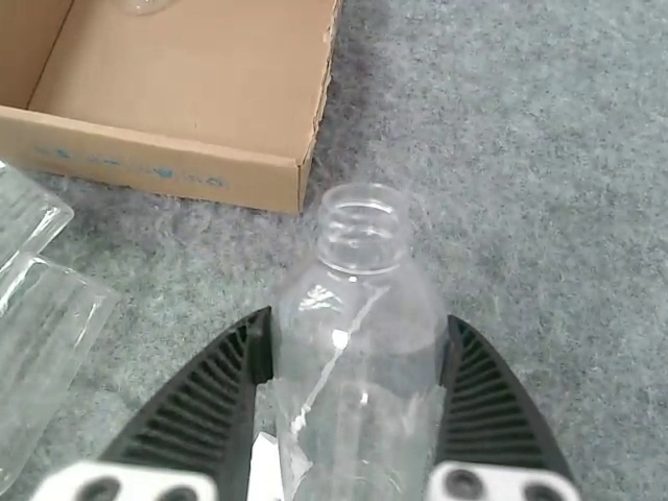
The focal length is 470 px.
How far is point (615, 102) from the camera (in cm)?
27.7
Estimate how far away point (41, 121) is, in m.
0.19
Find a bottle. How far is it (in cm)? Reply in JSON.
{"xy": [358, 320], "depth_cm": 12.1}
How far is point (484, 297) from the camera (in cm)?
23.4
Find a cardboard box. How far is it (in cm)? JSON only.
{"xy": [193, 99], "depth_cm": 26.1}
